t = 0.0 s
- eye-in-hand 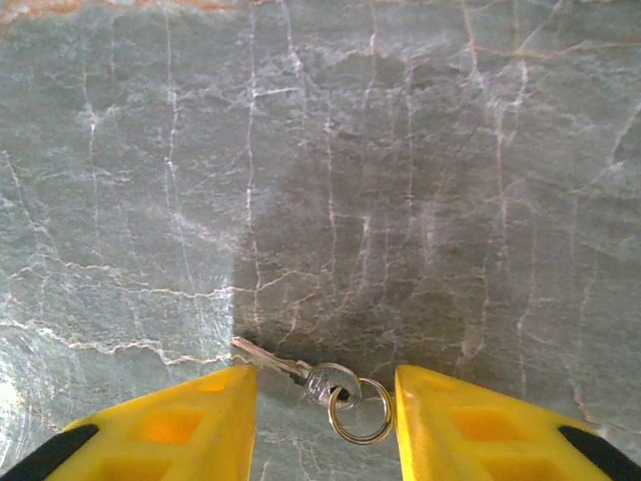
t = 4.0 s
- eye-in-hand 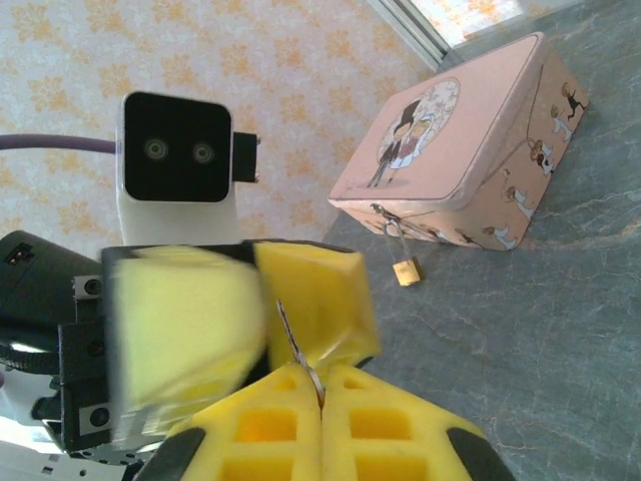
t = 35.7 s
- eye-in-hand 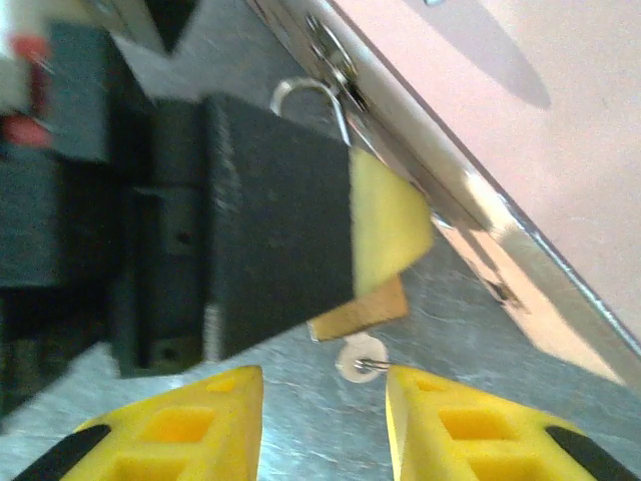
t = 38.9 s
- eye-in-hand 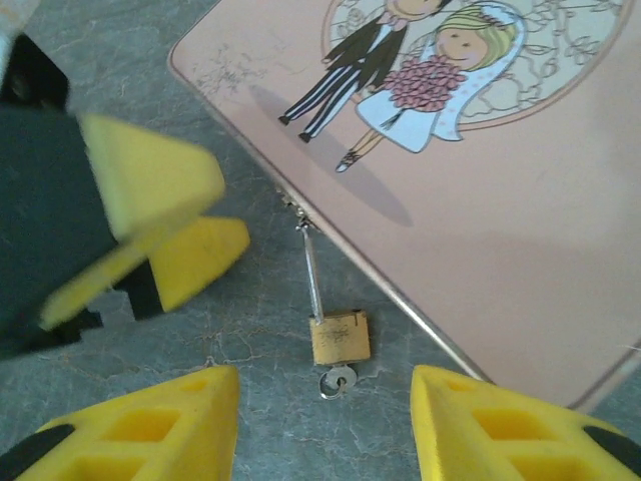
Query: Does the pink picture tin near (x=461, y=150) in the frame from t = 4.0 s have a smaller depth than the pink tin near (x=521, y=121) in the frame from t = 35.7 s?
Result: no
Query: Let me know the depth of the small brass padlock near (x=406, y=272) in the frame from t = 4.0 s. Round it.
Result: about 16 inches
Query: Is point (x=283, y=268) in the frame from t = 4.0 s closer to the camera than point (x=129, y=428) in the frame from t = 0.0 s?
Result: no
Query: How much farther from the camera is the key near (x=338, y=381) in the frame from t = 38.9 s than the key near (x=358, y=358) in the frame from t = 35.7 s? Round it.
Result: 2 inches
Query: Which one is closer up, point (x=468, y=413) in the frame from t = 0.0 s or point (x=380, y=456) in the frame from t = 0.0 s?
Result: point (x=468, y=413) in the frame from t = 0.0 s
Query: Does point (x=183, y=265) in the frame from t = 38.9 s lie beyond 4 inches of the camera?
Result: yes
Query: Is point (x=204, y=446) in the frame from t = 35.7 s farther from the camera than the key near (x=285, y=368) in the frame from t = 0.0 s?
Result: no
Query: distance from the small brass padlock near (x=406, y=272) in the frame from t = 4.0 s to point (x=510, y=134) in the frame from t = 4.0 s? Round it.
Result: about 7 inches
